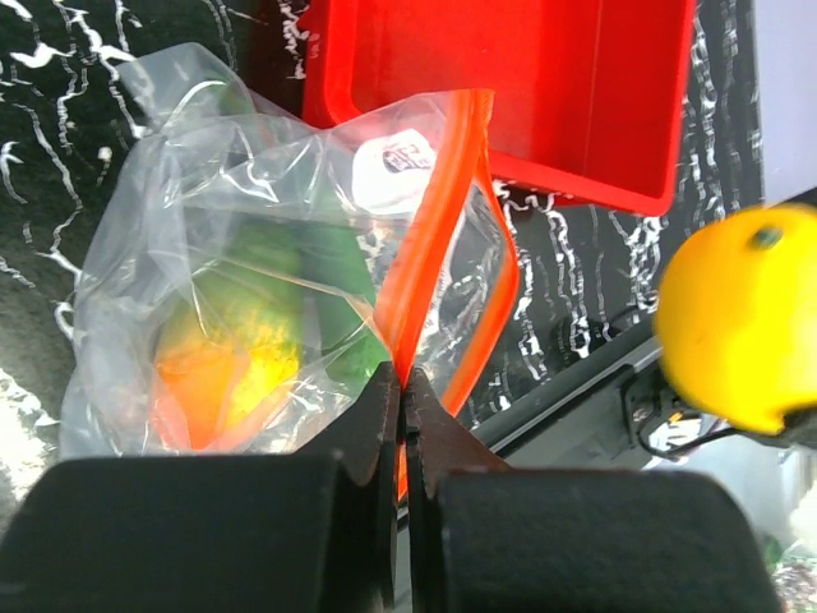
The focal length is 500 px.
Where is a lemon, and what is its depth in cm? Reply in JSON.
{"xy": [735, 318], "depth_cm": 14.0}
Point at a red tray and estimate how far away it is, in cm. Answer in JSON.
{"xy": [585, 75], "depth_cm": 42.5}
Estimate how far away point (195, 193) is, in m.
0.248
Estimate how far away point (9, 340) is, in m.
0.235
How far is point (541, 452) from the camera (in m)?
0.449
